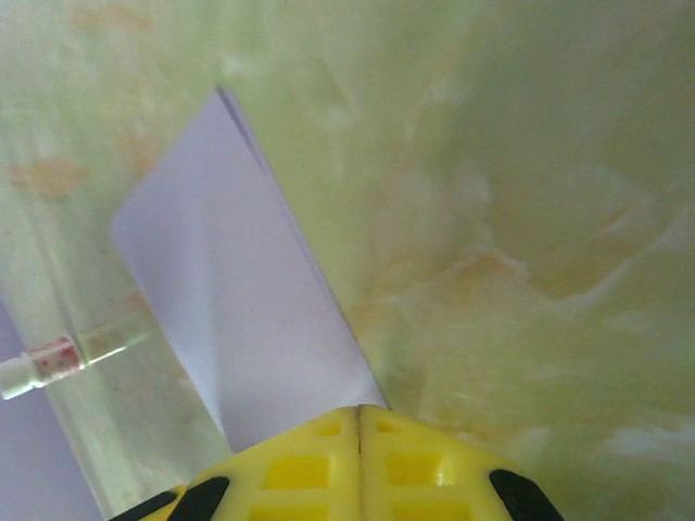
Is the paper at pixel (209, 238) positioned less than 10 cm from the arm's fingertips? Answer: Yes
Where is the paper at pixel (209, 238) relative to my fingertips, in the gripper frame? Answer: Left: 4.6 cm, then up: 2.3 cm, then forward: 5.4 cm
